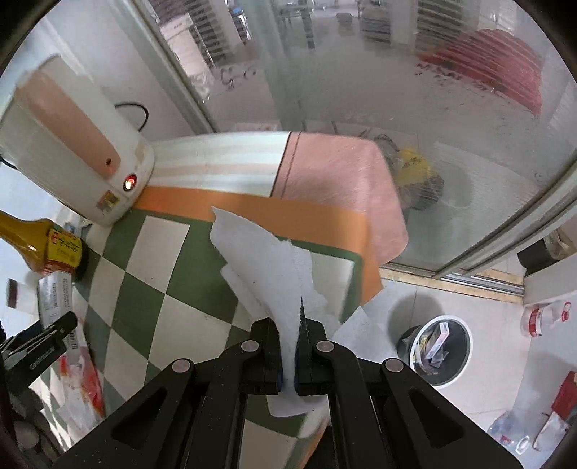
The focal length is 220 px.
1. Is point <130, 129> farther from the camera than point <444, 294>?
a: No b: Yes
a: No
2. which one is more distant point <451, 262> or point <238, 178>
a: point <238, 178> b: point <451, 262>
b: point <451, 262>
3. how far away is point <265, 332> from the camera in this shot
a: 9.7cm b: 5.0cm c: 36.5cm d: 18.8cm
a: 9.7cm
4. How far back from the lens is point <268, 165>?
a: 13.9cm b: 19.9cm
b: 19.9cm
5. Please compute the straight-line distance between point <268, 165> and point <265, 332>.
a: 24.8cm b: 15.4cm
b: 15.4cm
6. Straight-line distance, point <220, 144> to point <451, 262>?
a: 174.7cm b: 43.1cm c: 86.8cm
c: 86.8cm
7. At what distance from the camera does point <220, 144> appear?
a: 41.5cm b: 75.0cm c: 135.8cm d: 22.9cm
d: 22.9cm
